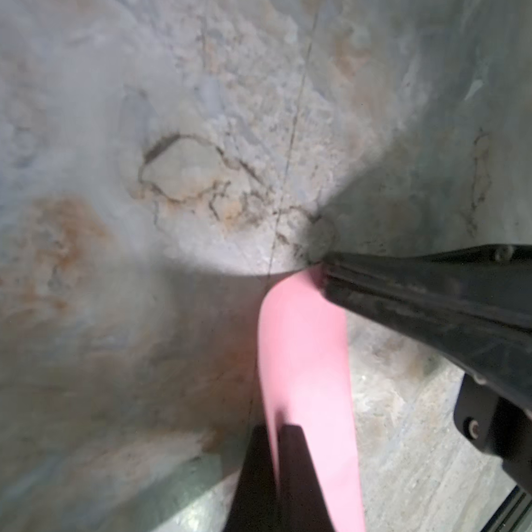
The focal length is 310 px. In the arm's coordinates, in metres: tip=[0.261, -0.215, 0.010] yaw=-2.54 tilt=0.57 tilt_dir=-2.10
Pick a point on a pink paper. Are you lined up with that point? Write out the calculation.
Pink paper: pixel (304, 357)
Where the gripper would land: (269, 430)
Offset right in the picture ≈ 0.012 m
Offset up in the picture ≈ 0.022 m
Picture right, in the arm's axes = (cos(yaw), sin(yaw)) = (cos(-2.54), sin(-2.54)) = (-0.824, -0.566)
Picture up, in the arm's axes = (-sin(yaw), cos(yaw)) = (0.566, -0.824)
Move = offset right × picture right + offset up × picture up = 0.012 × (-0.824, -0.566) + 0.022 × (0.566, -0.824) = (0.003, -0.025) m
New position = tip + move = (0.261, -0.215) + (0.003, -0.025) = (0.264, -0.240) m
Distance to move = √(0.003² + (-0.025)²) = 0.025 m
Lined up (within 0.02 m)? 0.025 ≥ 0.02, so no
